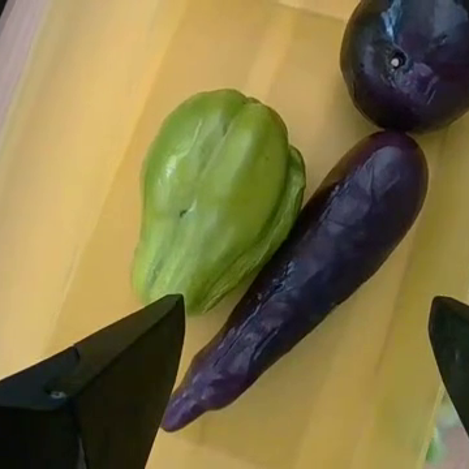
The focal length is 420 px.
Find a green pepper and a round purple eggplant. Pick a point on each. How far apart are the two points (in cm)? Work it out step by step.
Green pepper: pixel (215, 196), depth ~ 16.4 cm
Round purple eggplant: pixel (422, 59), depth ~ 16.5 cm
Offset across the image ~ 9.8 cm
Depth offset = 16.5 - 16.4 = 0.1 cm
Total distance = sqrt(offset across the image**2 + depth offset**2) = sqrt(9.8**2 + 0.1**2) = 9.8 cm
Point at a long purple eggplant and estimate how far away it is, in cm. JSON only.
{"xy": [309, 275], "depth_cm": 18.1}
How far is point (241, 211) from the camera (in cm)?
16.6
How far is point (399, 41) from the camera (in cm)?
16.7
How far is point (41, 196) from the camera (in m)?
0.229
